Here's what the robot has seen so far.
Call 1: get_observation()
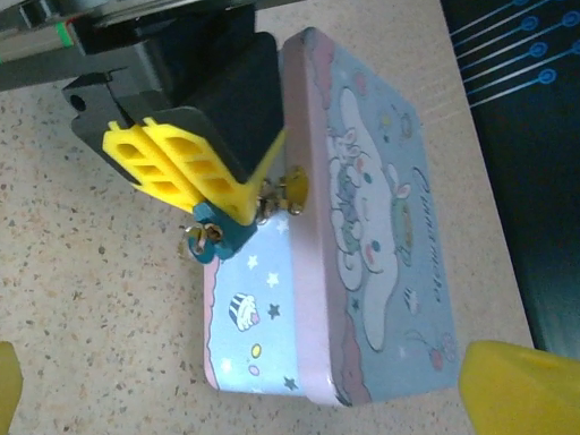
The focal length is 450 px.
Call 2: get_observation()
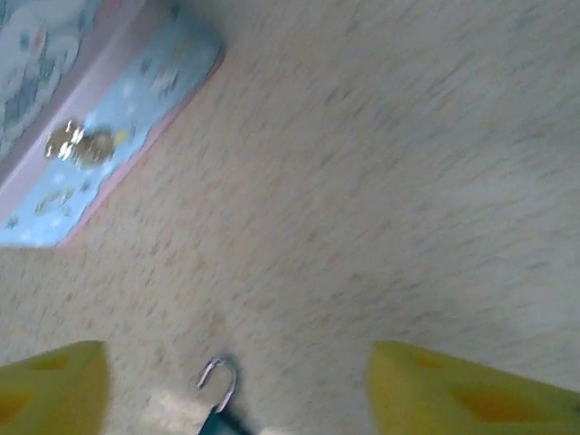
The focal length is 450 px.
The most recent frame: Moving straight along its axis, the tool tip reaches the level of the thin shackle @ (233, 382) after 0.092 meters.
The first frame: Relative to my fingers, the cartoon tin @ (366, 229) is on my right.
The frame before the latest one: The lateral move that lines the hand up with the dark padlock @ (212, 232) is 0.009 meters to the left.
